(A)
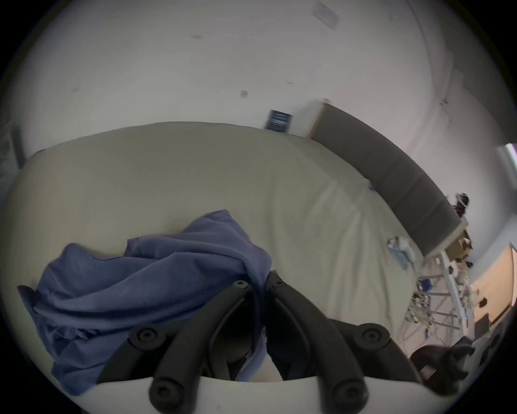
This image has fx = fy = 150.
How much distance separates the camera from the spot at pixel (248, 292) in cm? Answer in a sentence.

That's 8.2 cm.

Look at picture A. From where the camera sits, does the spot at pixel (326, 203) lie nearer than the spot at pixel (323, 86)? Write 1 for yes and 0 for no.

1

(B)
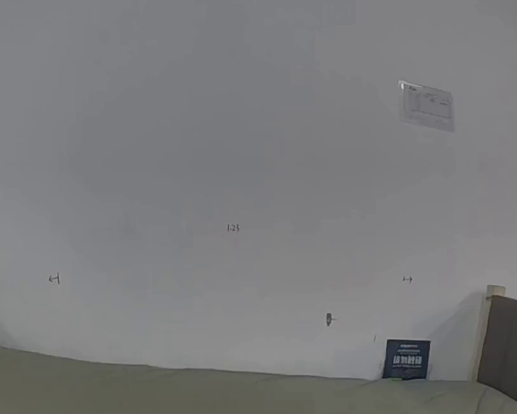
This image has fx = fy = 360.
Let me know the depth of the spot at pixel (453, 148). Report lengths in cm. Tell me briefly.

About 123.8 cm.

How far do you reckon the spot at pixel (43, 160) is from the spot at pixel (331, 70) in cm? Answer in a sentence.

My estimate is 108.6 cm.

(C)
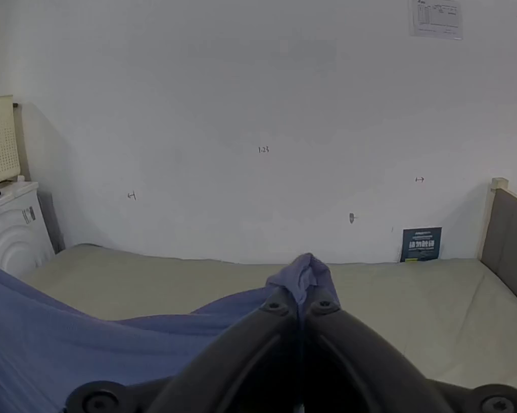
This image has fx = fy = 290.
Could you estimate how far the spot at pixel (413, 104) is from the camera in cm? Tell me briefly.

Depth: 89.9 cm.

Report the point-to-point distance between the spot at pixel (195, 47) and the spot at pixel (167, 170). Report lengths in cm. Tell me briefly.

~51.8 cm

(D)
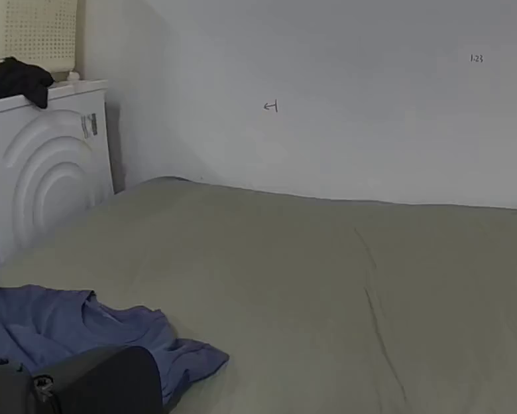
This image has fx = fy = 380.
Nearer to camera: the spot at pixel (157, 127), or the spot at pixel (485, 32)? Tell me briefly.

The spot at pixel (485, 32), by the look of it.

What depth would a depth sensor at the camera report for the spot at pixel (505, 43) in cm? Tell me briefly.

Looks like 88.5 cm.

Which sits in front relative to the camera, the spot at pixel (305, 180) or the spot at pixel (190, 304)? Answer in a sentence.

The spot at pixel (190, 304) is closer to the camera.

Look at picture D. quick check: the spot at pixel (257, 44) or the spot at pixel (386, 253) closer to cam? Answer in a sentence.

The spot at pixel (386, 253) is nearer.

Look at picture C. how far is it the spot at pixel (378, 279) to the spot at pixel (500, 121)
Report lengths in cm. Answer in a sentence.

I'd say 81.5 cm.

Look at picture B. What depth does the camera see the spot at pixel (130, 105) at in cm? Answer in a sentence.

I'd say 123.5 cm.

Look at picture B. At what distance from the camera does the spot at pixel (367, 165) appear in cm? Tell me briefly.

Maybe 122.1 cm.

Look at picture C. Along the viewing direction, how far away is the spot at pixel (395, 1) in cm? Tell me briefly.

77.2 cm or so.

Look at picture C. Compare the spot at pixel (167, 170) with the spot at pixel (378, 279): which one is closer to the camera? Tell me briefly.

Going with the spot at pixel (378, 279).

